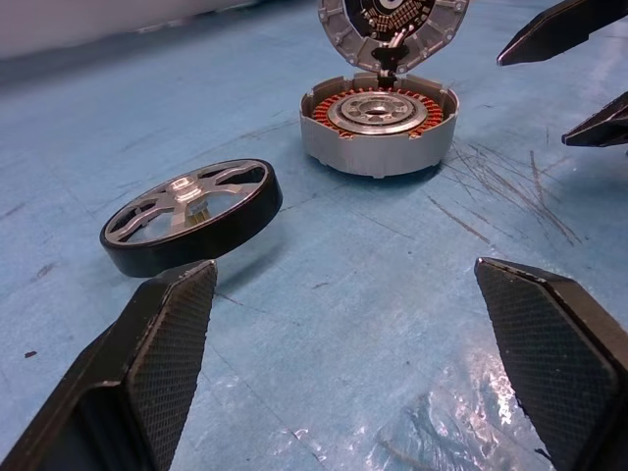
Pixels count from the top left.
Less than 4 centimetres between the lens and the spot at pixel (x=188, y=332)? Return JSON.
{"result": false}
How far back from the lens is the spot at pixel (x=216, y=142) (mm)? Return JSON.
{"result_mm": 277}
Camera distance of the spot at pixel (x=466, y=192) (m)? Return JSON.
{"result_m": 0.21}
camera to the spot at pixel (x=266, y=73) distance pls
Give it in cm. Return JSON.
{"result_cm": 38}
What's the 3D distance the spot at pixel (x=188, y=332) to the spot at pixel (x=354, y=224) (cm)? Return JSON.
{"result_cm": 13}
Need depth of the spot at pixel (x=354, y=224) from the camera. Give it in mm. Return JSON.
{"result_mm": 201}
